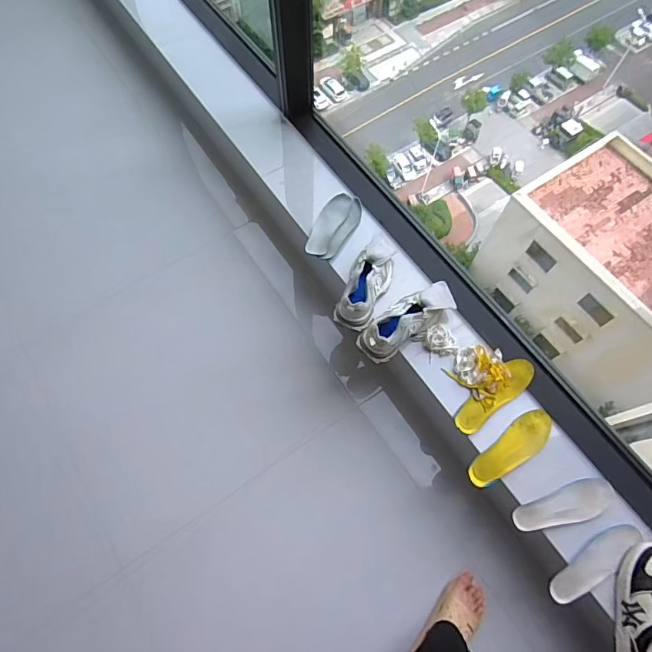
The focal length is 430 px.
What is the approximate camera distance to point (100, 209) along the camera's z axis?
2242mm

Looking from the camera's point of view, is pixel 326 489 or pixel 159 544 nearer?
pixel 159 544

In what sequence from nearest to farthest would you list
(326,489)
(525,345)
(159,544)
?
(525,345), (159,544), (326,489)

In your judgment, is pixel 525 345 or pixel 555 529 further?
pixel 525 345

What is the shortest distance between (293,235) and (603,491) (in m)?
1.105

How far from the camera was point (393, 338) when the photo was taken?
1146 mm

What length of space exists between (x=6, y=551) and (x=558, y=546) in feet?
5.139

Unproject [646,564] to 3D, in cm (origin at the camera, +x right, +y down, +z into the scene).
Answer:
(71.5, 53.3, 96.7)

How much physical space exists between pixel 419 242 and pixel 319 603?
1267mm

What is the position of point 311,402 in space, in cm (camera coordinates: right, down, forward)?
(-5.8, 30.7, 172.0)

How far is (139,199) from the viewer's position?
2.367m

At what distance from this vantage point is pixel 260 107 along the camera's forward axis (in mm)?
1649

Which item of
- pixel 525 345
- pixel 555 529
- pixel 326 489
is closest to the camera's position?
pixel 555 529

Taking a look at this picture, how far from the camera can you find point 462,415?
113.4 centimetres

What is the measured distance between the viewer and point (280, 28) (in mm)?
1311

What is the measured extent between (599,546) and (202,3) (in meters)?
2.353

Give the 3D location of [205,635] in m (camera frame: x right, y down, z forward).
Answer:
(-0.377, 0.968, 1.338)

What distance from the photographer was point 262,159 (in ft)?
5.571

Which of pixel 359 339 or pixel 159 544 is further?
pixel 159 544

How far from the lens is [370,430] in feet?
5.646

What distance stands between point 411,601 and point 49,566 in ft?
3.898

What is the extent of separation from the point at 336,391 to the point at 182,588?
848 millimetres

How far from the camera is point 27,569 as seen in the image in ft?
4.294
